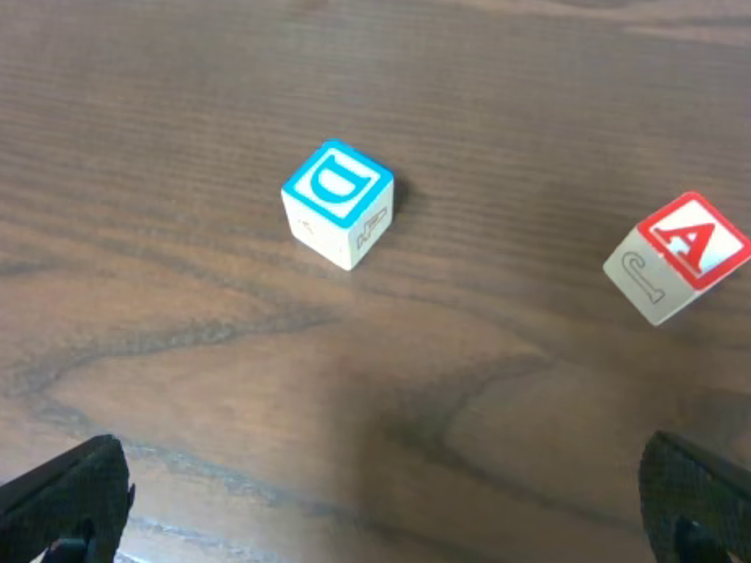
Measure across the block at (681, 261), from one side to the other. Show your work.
Actual size ~ 3.0 cm
Edges: (648, 216), (704, 292)
Apparent size = sqrt((704 - 648)**2 + (292 - 216)**2) = 94 px
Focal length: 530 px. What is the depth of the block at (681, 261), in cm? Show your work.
Distance = focal length * actual size / apparent size = 530 * 3.0 / 94 = 16.9 cm
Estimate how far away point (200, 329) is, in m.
0.19
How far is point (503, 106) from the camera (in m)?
0.23
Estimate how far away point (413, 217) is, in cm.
21.0
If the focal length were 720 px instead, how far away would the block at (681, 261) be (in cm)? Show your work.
Distance = focal length * actual size / apparent size = 720 * 3.0 / 94 = 23.0 cm
